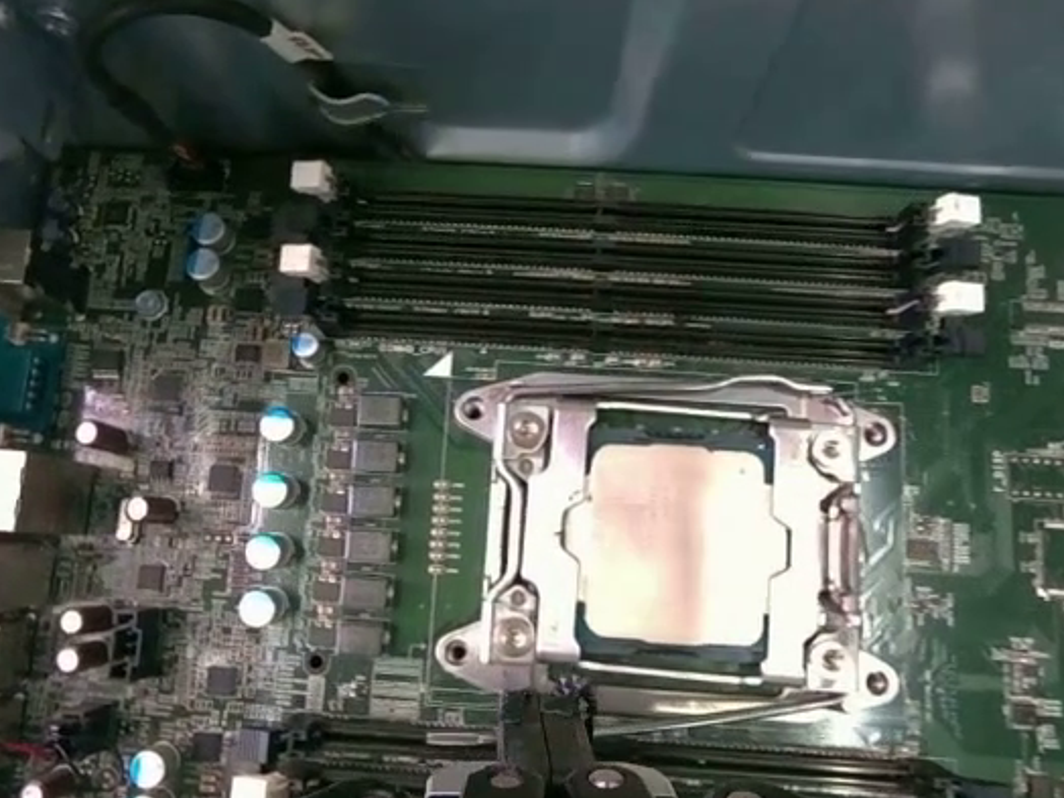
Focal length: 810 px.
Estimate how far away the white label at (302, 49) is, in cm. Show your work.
Physical span: about 1.1 cm
Opposite edges: (271, 34), (323, 60)
Apparent span = sqrt((323 - 271)^2 + (60 - 34)^2) = 58 px
Distance = focal length * physical span / apparent span = 810 * 1.1 / 58 = 15.4 cm
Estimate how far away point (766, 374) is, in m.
0.191
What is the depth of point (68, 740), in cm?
16.7
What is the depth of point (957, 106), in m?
0.169
